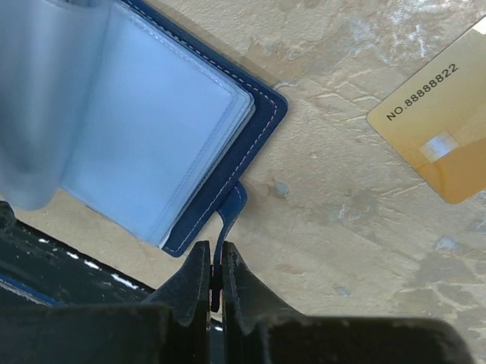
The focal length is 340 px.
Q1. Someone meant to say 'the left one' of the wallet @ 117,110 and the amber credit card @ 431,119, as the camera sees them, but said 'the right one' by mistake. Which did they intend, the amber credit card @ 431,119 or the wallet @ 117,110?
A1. the wallet

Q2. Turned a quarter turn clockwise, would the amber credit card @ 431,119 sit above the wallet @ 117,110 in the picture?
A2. no

